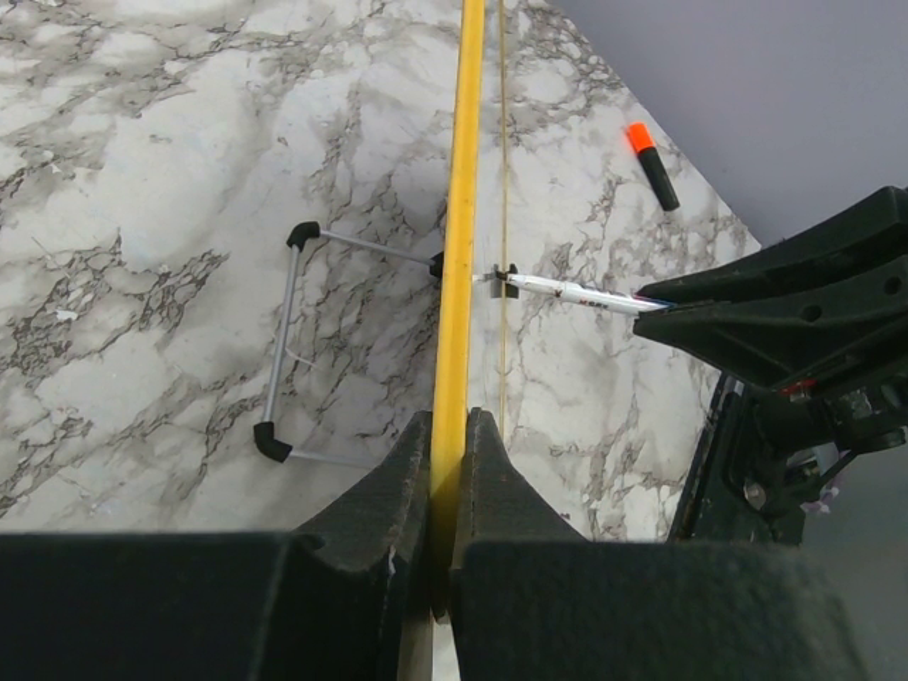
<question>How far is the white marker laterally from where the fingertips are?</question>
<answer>8.2 cm to the right</answer>
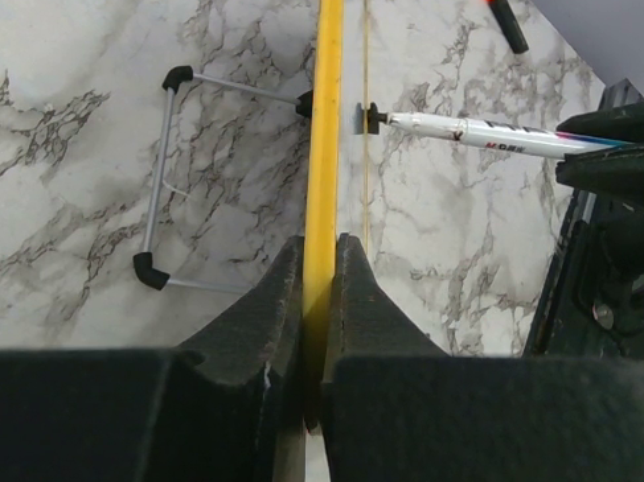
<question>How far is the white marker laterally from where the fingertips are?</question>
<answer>5.4 cm to the right</answer>
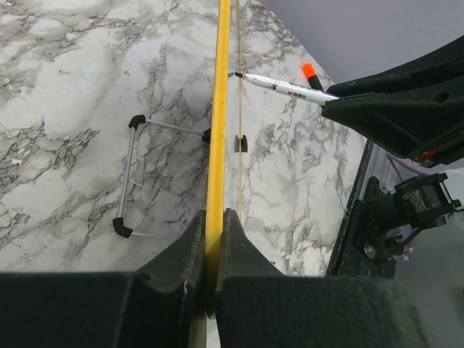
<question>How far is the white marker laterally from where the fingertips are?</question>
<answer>7.4 cm to the right</answer>
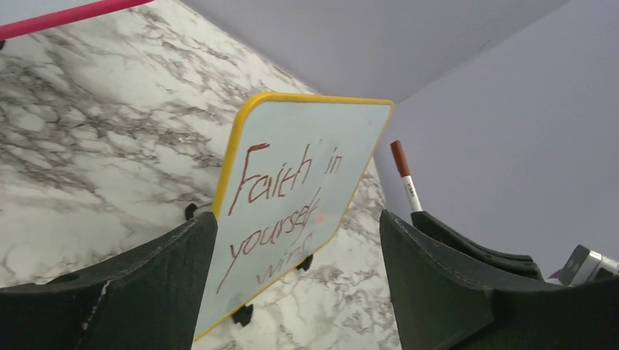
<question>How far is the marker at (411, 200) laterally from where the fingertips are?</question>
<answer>11.7 cm to the right</answer>
